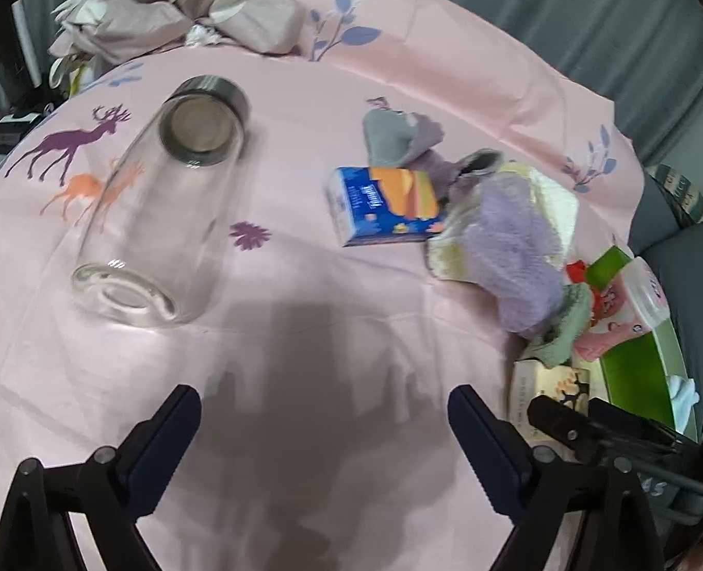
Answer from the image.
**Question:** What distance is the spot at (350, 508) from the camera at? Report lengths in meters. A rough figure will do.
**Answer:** Approximately 0.12 meters

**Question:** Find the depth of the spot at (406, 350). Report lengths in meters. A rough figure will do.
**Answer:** Approximately 0.18 meters

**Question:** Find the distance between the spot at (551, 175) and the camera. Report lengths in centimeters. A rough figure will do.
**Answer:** Approximately 52 centimeters

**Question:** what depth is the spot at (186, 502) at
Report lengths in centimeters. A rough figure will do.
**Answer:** Approximately 10 centimeters

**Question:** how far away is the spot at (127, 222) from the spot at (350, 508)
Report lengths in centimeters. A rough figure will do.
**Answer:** Approximately 21 centimeters

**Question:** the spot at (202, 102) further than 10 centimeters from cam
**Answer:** Yep

